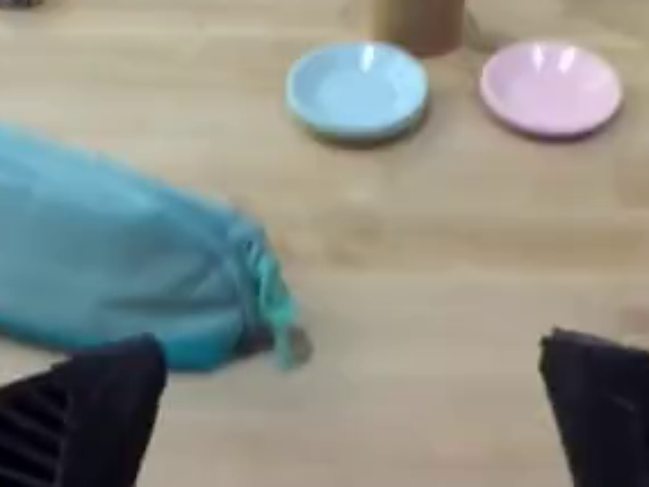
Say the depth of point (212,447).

roughly 348 millimetres

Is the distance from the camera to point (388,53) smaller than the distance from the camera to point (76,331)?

no

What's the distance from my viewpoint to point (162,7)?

roughly 552 millimetres

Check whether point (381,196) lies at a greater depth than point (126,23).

no

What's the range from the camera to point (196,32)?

roughly 533 millimetres

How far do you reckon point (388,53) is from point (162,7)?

roughly 159 millimetres

